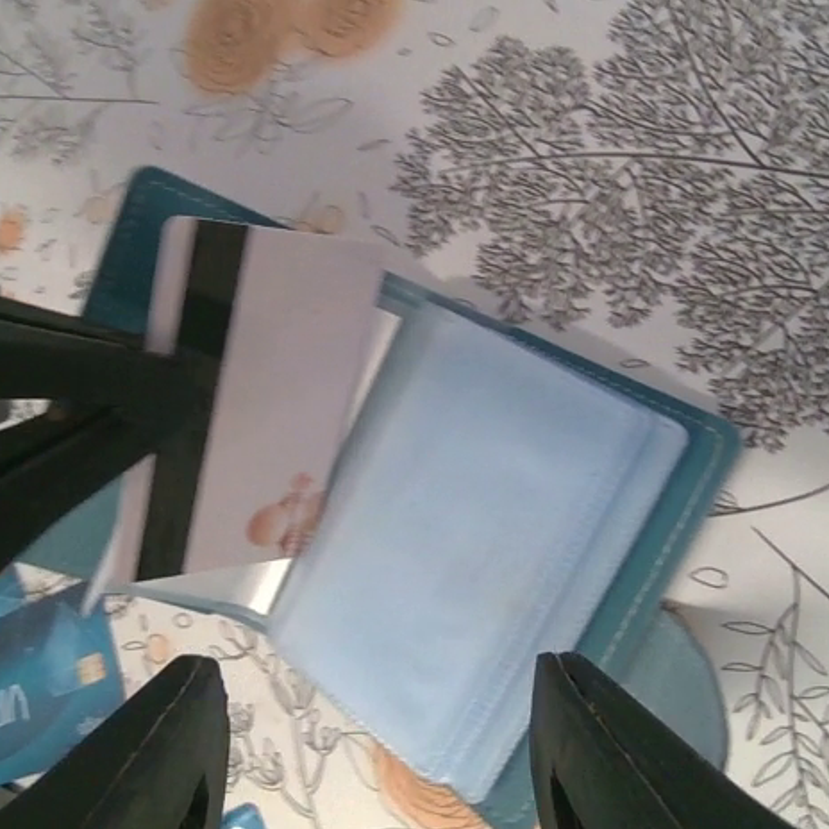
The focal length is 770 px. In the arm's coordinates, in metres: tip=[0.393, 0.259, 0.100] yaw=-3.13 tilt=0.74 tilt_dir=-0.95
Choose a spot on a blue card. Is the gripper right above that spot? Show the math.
Blue card: at (36, 695)
Going straight down, the gripper lands at: (568, 625)
Gap right in the image ≈ -0.182 m
Gap up in the image ≈ -0.034 m
Image right, in the arm's axes = (cos(yaw), sin(yaw)) = (cos(-3.13), sin(-3.13)) = (-1.000, -0.012)
Image up, in the arm's axes = (-sin(yaw), cos(yaw)) = (0.012, -1.000)
Move = gap right * image right + gap up * image up = -0.182 * (-1.000, -0.012) + (-0.034) * (0.012, -1.000) = (0.182, 0.036) m
Target = tip + move = (0.393, 0.259) + (0.182, 0.036) = (0.575, 0.295) m
Length of the move = sqrt(0.182^2 + 0.036^2) = 0.186 m
Lined up (within 0.02 m)? 0.186 >= 0.02, so no
